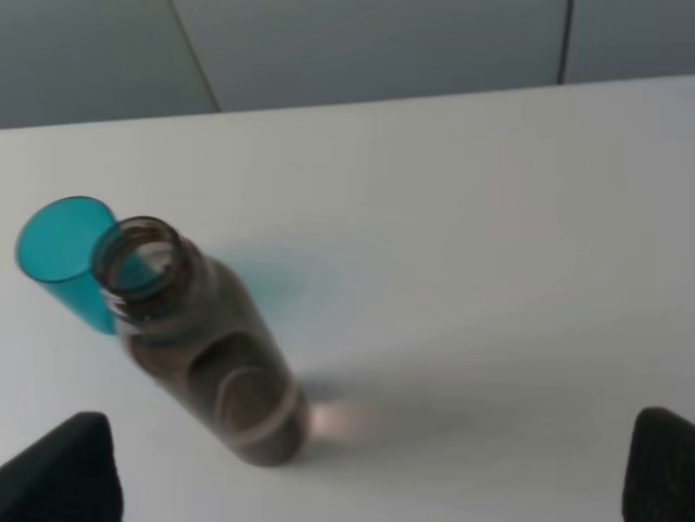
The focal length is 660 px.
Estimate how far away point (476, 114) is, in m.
0.601
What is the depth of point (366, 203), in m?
0.558
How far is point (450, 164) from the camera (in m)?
0.571
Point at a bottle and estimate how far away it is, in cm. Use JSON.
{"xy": [191, 328], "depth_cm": 30.1}
